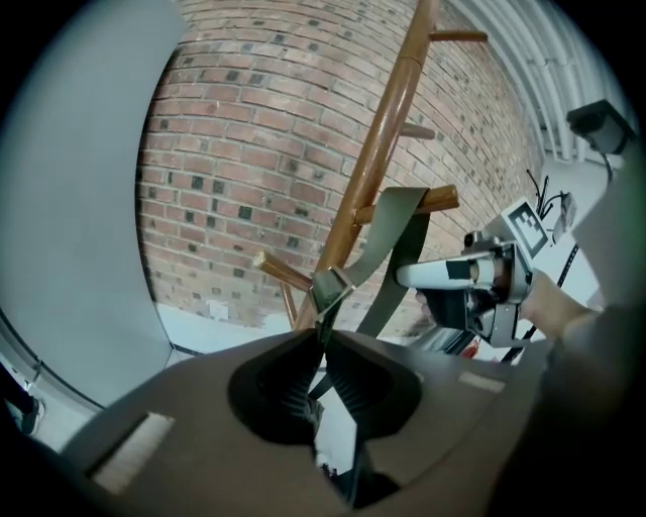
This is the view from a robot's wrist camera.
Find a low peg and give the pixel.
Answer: (436, 201)
